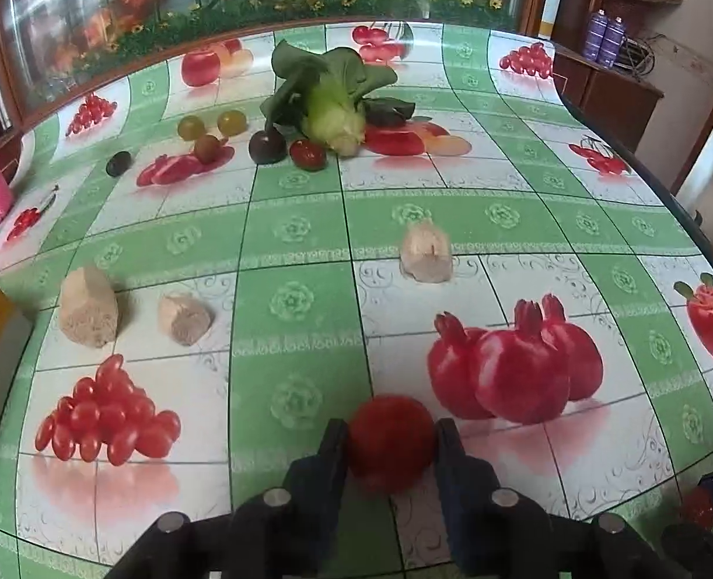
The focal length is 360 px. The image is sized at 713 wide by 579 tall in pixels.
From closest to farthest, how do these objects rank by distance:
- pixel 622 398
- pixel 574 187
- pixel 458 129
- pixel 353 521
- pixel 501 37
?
pixel 353 521, pixel 622 398, pixel 574 187, pixel 458 129, pixel 501 37

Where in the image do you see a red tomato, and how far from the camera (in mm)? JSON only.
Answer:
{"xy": [391, 459], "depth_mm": 100}

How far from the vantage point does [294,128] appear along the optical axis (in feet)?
0.867

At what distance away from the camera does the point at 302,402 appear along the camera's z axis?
0.438ft

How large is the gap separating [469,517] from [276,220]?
0.590 ft

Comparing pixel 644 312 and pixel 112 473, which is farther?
pixel 644 312

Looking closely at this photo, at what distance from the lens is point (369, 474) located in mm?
102

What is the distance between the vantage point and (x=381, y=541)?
10.0 cm

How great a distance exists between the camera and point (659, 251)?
19.7cm

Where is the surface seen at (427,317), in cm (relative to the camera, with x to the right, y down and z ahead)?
(3.2, 1.2, 15.9)

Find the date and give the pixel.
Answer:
[697, 508]

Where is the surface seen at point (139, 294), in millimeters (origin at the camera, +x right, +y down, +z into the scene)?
(-119, -1, 170)

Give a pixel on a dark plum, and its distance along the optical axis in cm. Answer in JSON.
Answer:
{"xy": [268, 147], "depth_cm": 23.7}

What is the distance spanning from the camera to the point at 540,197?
0.224 m

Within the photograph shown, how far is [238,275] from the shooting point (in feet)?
0.577

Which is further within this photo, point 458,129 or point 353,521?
point 458,129

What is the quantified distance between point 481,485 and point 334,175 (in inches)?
8.11

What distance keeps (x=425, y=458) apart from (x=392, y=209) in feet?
0.479

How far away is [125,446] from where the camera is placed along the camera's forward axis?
0.119m

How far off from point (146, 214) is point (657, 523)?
34.3 centimetres
